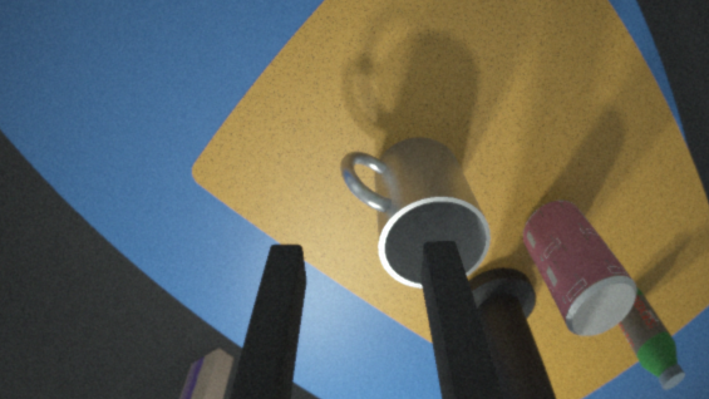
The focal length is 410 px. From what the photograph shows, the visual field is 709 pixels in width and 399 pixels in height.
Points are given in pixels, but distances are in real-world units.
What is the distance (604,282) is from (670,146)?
19.5cm

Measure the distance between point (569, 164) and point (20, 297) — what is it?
228.1 cm

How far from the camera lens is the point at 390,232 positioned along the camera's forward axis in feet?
1.042

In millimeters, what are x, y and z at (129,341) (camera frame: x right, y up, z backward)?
(-1041, -659, -1602)

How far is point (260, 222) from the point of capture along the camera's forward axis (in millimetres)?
376

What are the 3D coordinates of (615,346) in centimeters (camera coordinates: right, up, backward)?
(38.2, -21.7, -48.2)

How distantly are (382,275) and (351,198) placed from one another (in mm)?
94

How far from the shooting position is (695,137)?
1.066 m

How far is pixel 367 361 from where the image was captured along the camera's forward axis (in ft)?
1.577

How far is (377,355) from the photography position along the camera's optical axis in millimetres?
474

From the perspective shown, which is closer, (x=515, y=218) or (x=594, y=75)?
(x=594, y=75)

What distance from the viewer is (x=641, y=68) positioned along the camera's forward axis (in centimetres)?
29.0

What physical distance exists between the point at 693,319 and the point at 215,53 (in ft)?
2.427

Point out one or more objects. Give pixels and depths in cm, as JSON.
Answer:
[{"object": "mug", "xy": [410, 186], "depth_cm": 26.5}, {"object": "can", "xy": [579, 269], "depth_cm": 28.0}, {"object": "bottle", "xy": [651, 341], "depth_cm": 35.1}]

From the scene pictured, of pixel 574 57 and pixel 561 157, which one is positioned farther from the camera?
pixel 561 157

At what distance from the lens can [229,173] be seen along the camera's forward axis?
1.149 ft

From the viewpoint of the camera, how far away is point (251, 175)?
0.351 metres
